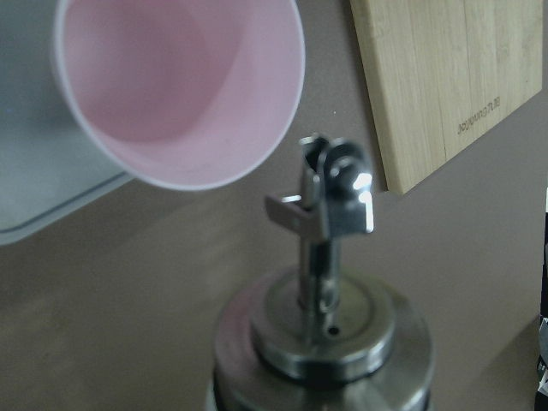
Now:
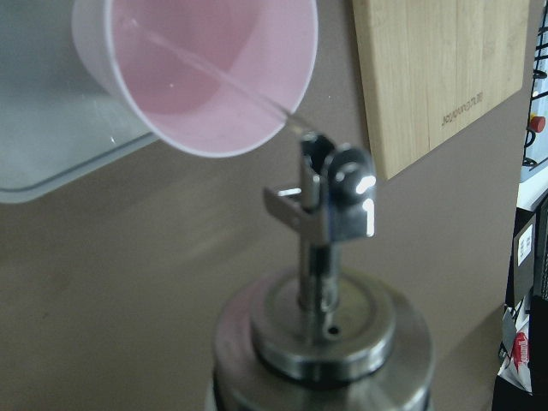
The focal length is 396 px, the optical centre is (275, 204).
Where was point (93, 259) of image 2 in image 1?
[94, 294]
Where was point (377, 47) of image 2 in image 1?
[381, 58]
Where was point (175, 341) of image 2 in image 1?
[186, 375]
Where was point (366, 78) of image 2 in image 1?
[372, 90]
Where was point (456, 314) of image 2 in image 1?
[488, 331]
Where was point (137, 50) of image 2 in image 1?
[123, 78]
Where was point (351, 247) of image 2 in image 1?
[369, 267]
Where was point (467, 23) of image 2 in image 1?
[478, 26]
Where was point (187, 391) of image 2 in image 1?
out of view
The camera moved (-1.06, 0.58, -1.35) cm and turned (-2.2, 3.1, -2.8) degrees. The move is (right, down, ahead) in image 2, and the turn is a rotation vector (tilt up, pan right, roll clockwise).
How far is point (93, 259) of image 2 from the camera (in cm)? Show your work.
Match in image 1: (94, 294)
Lens distortion: small
Corrected for the turn = (94, 294) rotated by (2.2, -3.1, 2.8) degrees = (65, 271)
Disparity in x = 65 − 93 = -28 px
Pixels from centre = 65 − 275 = -210 px
Depth = (focal length × move right − pixels from centre × move ahead) / disparity = (396 × (-1.06) − (-210) × (-1.35)) / (-28) = (-419.76 − 283.5) / (-28) = -703.26 / (-28) = 25.1 cm
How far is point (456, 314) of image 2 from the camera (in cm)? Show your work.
Match in image 1: (488, 331)
Lens distortion: small
Corrected for the turn = (488, 331) rotated by (2.2, -3.1, 2.8) degrees = (453, 321)
Disparity in y = 321 − 314 = 7 px, too small to triangulate
Depth by eye ≈ 60.8 cm
